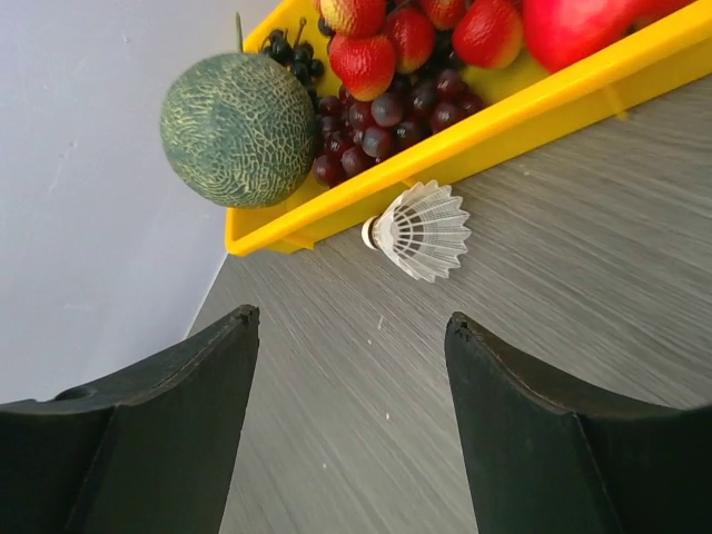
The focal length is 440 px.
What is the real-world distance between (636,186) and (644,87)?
4.9cm

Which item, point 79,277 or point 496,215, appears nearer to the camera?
point 496,215

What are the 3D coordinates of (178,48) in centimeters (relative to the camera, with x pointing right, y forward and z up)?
(-18.6, 44.9, 22.7)

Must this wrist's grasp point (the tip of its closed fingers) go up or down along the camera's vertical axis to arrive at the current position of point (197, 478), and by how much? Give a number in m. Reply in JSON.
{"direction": "down", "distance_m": 0.028}

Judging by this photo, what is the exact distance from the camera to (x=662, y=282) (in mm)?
211

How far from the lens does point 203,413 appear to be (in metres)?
0.097

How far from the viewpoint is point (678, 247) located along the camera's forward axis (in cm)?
20.9

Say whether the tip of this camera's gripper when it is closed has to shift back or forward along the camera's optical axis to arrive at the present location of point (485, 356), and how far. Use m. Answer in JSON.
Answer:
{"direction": "back", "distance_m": 0.048}

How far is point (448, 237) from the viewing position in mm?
297

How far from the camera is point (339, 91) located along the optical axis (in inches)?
13.76

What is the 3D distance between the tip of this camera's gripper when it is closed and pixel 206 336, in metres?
0.052

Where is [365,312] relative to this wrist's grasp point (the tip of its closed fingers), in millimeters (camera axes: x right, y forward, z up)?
(9, 191, -17)

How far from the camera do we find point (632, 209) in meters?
0.227

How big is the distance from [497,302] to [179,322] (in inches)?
19.18

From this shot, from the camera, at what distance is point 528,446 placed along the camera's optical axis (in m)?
0.077

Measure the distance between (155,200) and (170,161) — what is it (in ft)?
0.679

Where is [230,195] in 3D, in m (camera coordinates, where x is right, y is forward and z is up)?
(-0.096, 0.328, 0.054)

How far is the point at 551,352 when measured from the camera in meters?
0.239

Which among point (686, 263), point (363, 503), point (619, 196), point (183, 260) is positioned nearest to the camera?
point (686, 263)

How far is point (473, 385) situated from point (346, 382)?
23.5cm

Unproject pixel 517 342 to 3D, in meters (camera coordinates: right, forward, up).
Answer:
(0.093, 0.253, -0.044)

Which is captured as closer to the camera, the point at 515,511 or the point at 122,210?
the point at 515,511

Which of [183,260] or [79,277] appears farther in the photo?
[183,260]

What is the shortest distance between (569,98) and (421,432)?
8.35 inches

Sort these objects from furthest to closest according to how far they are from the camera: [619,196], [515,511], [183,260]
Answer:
[183,260]
[619,196]
[515,511]

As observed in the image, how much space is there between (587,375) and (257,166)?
0.247 m

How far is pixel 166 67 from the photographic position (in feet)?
1.481
